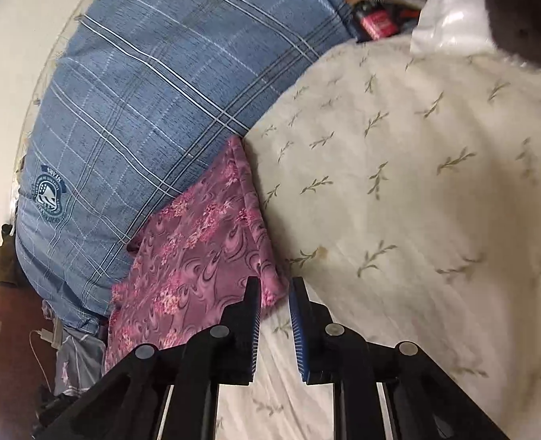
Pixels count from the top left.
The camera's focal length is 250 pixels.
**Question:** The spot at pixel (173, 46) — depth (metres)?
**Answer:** 0.257

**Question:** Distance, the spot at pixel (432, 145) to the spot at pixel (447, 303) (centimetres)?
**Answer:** 9.5

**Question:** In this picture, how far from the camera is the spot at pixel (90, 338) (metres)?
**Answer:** 0.529

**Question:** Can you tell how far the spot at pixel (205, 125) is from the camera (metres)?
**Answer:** 0.327

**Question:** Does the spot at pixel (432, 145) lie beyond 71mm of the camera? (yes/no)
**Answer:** yes

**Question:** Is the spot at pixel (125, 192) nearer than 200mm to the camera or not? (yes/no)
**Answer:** no

